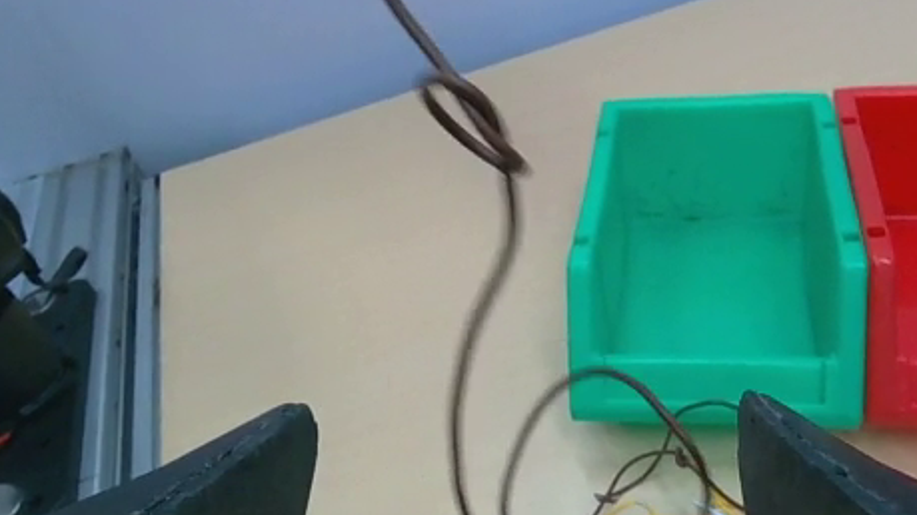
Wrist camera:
Q: Which side of the fingers is the green plastic bin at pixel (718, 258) on, and how far over in metres? Roughly is fine.
A: 0.10 m right
Q: What forward advance puts the fingertips level with the green plastic bin in metres? Roughly is fine.
A: 0.22 m
